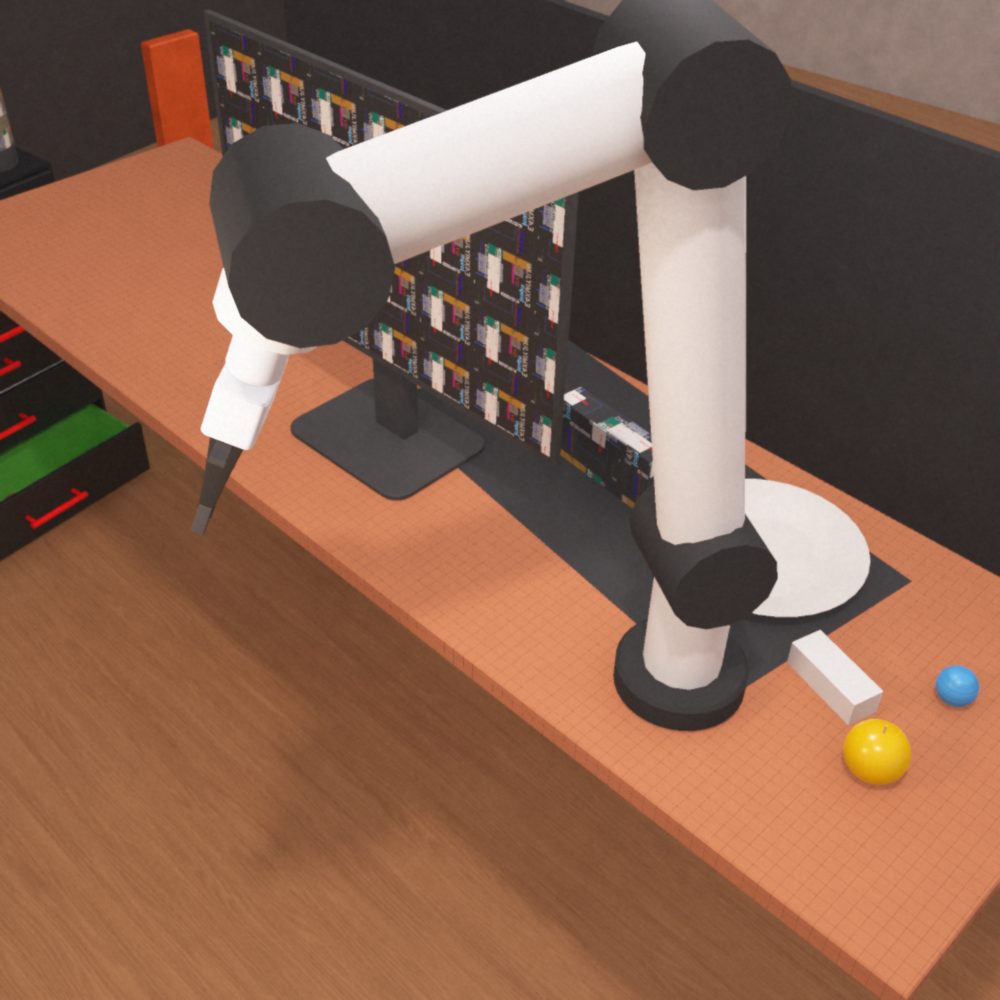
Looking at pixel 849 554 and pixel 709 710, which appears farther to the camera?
pixel 849 554

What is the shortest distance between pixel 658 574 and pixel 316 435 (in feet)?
2.003

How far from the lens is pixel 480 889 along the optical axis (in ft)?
6.417

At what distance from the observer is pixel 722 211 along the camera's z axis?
90.4 centimetres

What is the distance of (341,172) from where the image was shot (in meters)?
0.794

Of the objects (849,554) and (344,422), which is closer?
(849,554)

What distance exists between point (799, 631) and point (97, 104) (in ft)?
10.371

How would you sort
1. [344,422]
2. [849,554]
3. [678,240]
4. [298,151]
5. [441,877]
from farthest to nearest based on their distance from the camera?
[441,877]
[344,422]
[849,554]
[678,240]
[298,151]

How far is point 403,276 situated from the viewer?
142.7 centimetres

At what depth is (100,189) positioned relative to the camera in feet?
7.042

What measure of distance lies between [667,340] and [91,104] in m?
3.270

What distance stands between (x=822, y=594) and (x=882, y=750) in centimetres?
25.7

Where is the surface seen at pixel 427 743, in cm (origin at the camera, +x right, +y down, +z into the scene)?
(-12.7, 42.7, 217.4)

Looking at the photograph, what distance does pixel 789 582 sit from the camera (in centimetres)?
142.8

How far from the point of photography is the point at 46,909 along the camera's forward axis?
1.912 m

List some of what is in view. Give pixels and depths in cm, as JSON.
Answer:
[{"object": "box", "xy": [606, 446], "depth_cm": 151.8}]

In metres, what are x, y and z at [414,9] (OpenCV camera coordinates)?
(-0.144, -0.827, 2.091)

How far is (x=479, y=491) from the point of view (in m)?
1.547
